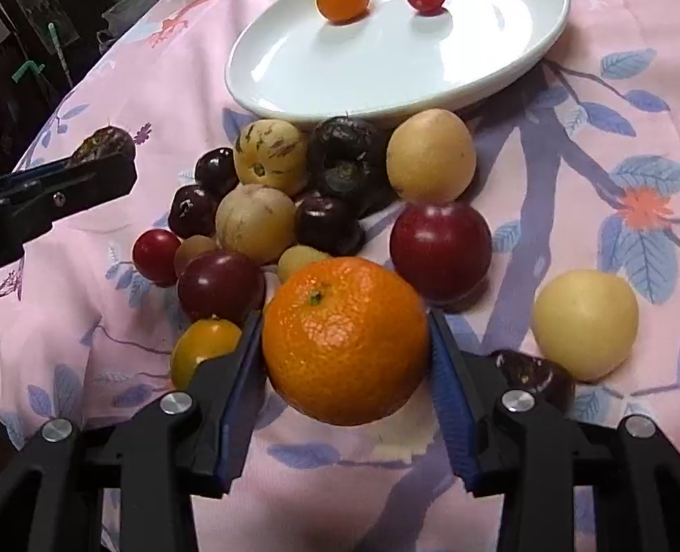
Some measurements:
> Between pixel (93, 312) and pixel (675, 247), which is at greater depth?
pixel (93, 312)
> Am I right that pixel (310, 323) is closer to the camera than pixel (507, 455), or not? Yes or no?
no
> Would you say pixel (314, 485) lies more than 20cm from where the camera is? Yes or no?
no
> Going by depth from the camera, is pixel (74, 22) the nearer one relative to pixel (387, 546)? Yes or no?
no
